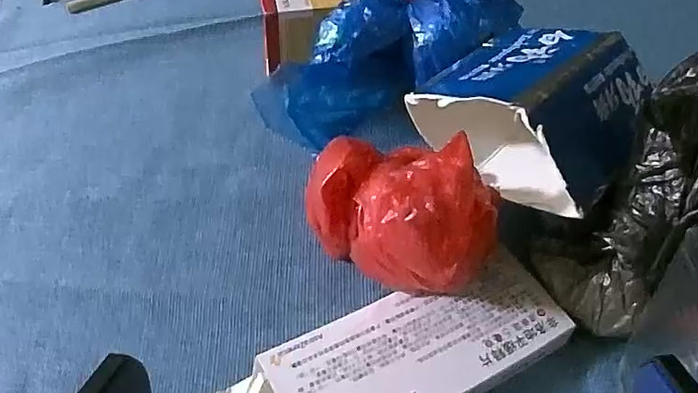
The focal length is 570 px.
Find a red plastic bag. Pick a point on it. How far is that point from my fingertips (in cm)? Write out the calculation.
Where the fingertips would meet: at (387, 343), depth ≈ 13.1 cm
Red plastic bag: at (422, 227), depth ≈ 16.0 cm
Forward = object depth − fingertip depth = 16.0 − 13.1 = 2.9 cm
Right of the fingertips ≈ 1.0 cm
Down from the fingertips ≈ -2.6 cm
Distance = √(forward² + right² + down²) = √(2.9² + 1.0² + (-2.6)²) = 4.0 cm
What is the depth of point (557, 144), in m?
0.174
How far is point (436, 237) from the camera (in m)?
0.161
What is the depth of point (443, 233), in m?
0.161
